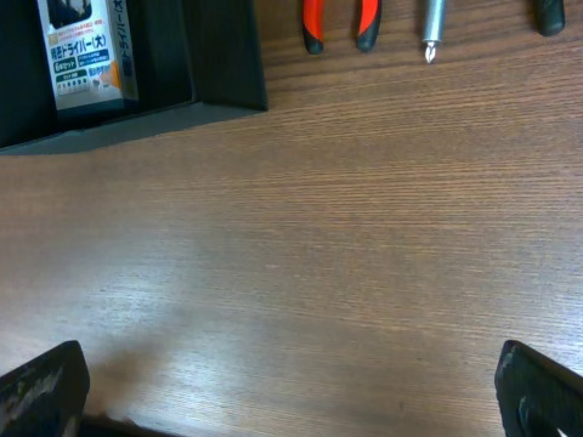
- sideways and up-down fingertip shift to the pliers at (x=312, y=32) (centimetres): right by 1 / up by 7
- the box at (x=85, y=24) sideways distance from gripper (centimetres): left by 17
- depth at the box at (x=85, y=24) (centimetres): 31
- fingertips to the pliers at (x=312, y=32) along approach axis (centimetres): 21
